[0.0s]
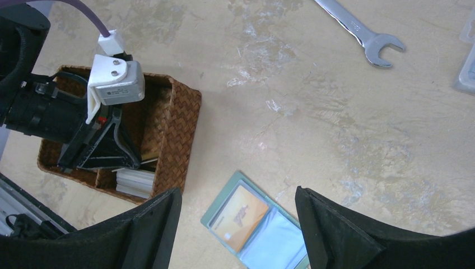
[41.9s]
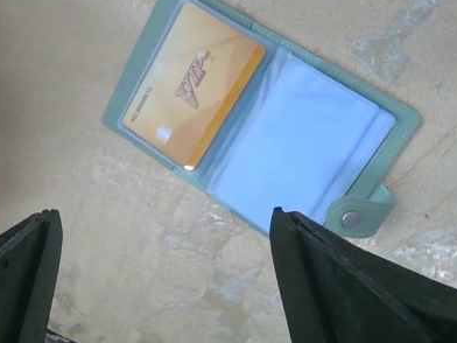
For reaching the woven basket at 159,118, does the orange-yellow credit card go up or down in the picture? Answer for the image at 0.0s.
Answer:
Up.
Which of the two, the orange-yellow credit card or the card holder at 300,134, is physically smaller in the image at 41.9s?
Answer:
The orange-yellow credit card.
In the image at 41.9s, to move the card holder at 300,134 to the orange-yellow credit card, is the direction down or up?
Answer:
Up.
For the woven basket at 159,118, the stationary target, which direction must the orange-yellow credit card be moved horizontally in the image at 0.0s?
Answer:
Left.
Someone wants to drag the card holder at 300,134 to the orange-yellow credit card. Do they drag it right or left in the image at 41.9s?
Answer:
Left.
